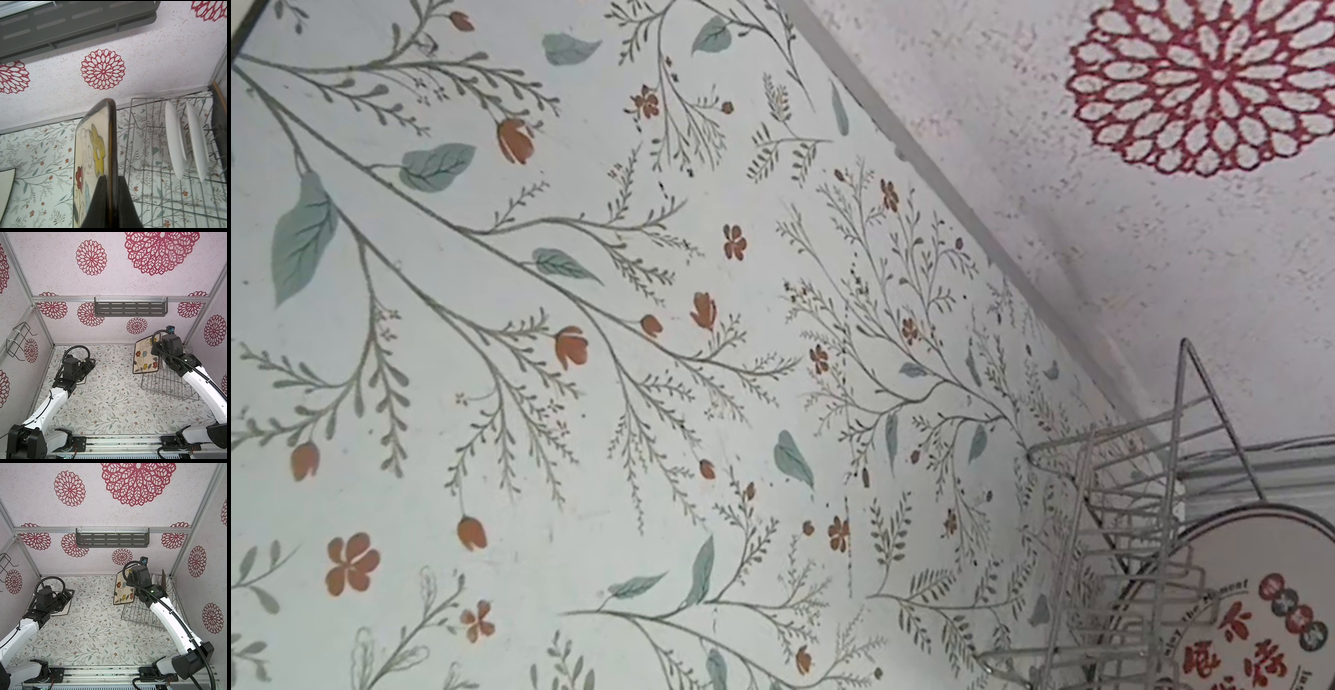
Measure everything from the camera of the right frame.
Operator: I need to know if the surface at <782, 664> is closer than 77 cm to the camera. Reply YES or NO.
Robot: YES
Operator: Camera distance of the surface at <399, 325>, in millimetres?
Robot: 298 mm
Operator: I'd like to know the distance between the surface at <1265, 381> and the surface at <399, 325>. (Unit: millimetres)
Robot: 729 mm
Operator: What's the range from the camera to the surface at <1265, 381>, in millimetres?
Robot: 784 mm
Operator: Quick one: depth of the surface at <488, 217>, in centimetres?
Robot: 33.0 cm
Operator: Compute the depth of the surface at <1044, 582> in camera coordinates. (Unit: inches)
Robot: 23.8 in
